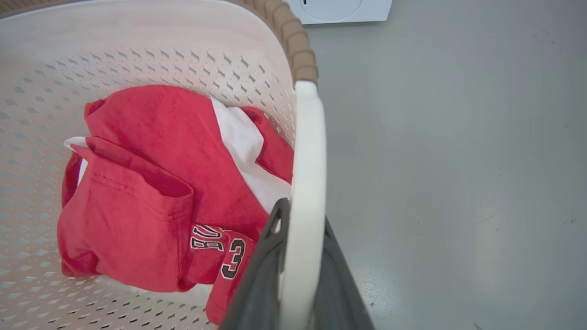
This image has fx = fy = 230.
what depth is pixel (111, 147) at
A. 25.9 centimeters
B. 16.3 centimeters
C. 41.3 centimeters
B.
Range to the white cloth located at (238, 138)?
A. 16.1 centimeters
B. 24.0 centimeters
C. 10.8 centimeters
A.
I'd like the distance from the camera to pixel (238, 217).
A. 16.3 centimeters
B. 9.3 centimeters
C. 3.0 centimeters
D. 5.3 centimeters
A.
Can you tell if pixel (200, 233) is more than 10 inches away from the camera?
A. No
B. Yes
A.
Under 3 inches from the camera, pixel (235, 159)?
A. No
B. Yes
A.
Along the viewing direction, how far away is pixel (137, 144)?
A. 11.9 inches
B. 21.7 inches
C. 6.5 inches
C.
